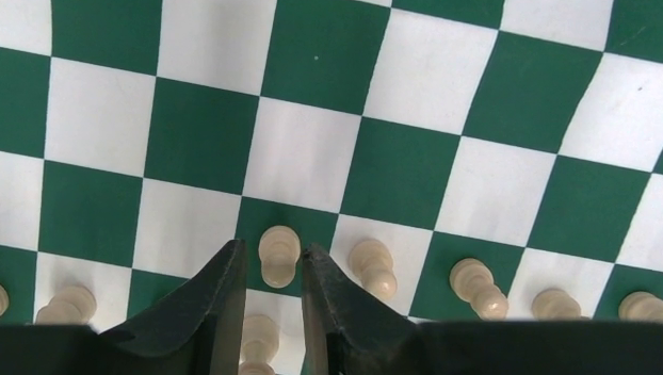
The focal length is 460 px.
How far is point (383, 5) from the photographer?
158mm

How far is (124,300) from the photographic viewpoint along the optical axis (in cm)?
17.4

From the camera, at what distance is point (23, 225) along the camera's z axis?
0.533 ft

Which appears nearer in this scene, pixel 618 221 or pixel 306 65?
pixel 306 65

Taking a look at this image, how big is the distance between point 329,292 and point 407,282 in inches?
3.69

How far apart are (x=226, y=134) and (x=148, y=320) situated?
0.309 ft

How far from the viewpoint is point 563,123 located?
0.175m

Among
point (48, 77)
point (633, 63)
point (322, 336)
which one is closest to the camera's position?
point (322, 336)

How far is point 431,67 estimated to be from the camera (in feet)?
0.541

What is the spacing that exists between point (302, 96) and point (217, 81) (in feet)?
0.098

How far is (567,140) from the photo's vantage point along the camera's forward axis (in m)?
0.177

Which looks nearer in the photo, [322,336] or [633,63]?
[322,336]

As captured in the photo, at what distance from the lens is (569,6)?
0.165 m

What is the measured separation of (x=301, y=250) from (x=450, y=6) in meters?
0.101

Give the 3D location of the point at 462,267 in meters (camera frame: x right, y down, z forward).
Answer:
(0.049, 0.031, 0.181)

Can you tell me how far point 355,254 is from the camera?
0.177m

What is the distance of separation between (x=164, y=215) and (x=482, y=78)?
12.5 centimetres

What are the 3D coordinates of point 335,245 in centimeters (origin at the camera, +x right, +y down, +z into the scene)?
(0.1, 2.2, 17.8)

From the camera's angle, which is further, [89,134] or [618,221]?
[618,221]

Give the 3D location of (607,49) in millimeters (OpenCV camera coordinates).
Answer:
(94, -47, 170)

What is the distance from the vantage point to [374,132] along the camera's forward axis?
0.554ft

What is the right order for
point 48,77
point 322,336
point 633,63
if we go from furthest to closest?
point 633,63 > point 48,77 > point 322,336

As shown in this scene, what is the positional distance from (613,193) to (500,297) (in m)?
0.063
